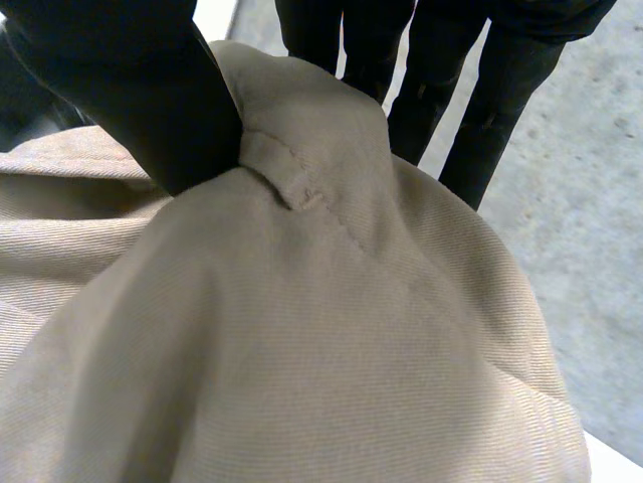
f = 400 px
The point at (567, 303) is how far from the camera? About 0.581 meters.
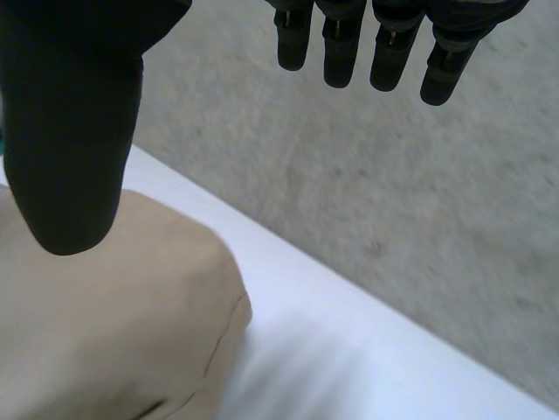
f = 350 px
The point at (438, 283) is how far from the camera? About 0.513 meters.
